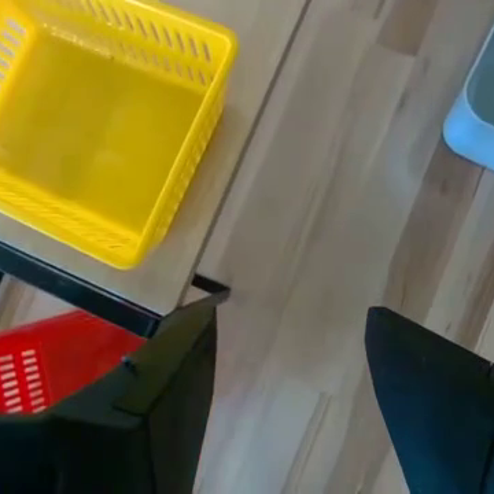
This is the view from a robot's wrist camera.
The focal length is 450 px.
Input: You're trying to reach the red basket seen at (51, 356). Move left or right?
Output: left
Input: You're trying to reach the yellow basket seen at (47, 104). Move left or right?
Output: left
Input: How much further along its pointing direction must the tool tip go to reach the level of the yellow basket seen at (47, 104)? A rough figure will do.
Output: Around 17 cm forward.
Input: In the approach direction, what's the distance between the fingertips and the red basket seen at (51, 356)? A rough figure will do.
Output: Approximately 25 cm.
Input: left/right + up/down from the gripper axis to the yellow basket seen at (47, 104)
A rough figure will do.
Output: Move 13 cm left and 5 cm up.
